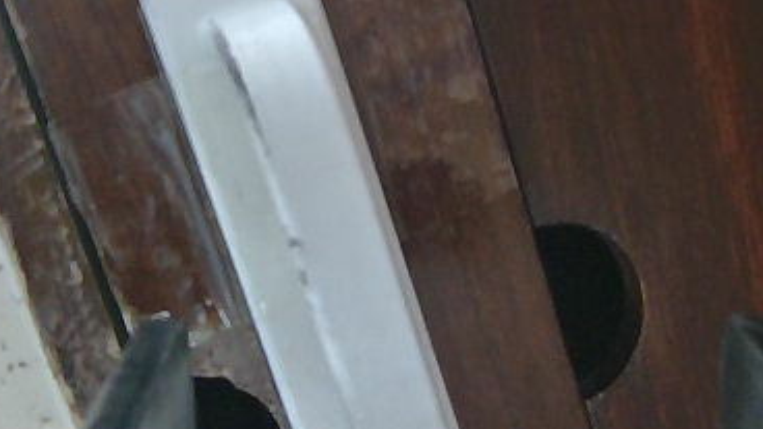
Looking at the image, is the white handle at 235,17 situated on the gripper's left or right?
Pretty sure it's left.
